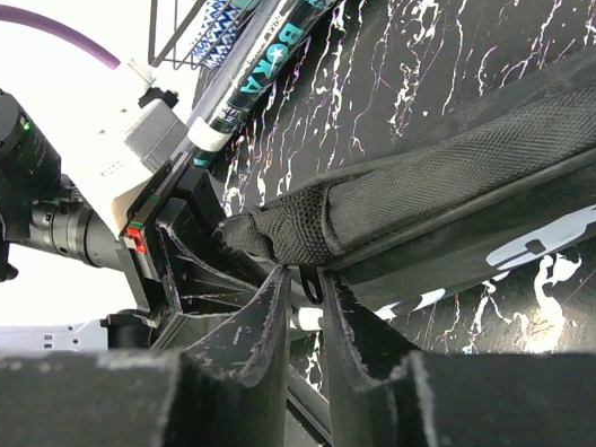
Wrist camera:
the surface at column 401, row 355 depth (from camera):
0.076 metres
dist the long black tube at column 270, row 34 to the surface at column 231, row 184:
0.231 metres
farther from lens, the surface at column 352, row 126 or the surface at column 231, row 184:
The surface at column 231, row 184
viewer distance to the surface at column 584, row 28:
0.276 metres
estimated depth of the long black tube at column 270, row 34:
0.506 metres
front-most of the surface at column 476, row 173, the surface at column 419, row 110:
The surface at column 476, row 173
